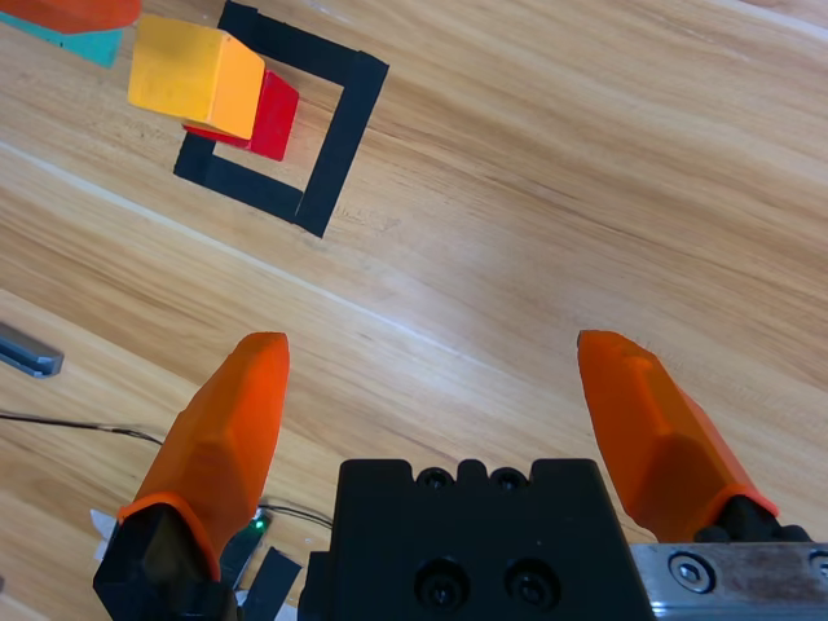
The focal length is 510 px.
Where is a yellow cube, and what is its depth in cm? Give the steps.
Pixel: (194, 74)
Opposite edges: (185, 121), (206, 28)
Apparent size = √((206 - 185)² + (121 - 28)²) = 95 px
Real size ≈ 3.9 cm
Depth = focal length · real size / apparent size = 510 · 3.9 / 95 = 20.9 cm
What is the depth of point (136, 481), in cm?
34.3
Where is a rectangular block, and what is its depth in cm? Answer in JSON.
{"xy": [280, 97], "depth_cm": 26.6}
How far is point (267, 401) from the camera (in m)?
0.12
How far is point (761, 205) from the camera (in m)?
0.26
